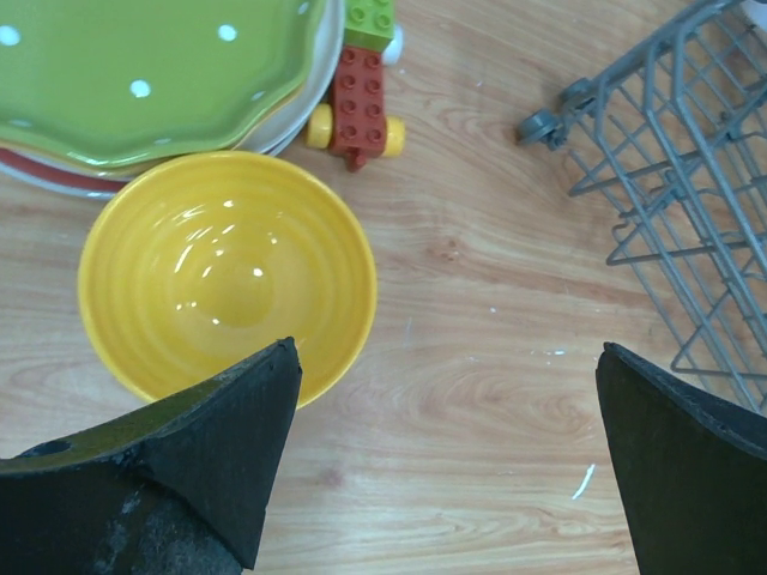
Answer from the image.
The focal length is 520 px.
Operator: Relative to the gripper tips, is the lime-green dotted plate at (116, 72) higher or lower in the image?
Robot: higher
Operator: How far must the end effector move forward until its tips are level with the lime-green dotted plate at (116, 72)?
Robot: 13.8 centimeters
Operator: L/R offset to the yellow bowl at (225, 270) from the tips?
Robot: 10.9 centimeters to the left
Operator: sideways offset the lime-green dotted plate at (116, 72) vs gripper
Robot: 14.9 centimeters to the left
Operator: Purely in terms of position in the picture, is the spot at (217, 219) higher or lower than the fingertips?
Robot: higher
